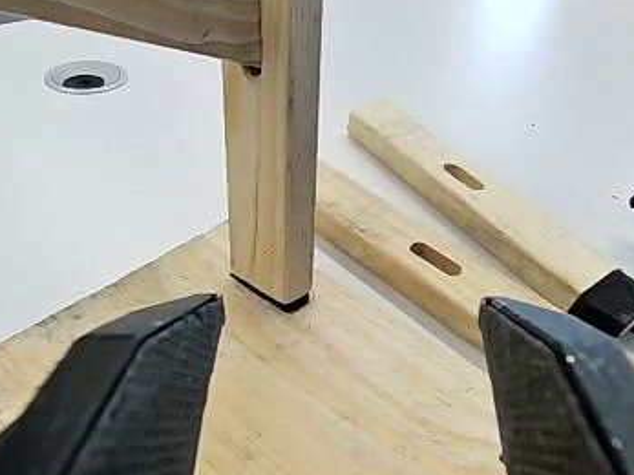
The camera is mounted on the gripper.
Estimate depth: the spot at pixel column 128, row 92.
45.9 centimeters
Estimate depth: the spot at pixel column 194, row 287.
24.8 centimeters
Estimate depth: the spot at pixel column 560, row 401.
6.4 centimeters
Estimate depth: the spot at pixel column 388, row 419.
19.7 centimeters
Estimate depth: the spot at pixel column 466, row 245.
31.4 centimeters
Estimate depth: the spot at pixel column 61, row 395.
6.5 centimeters
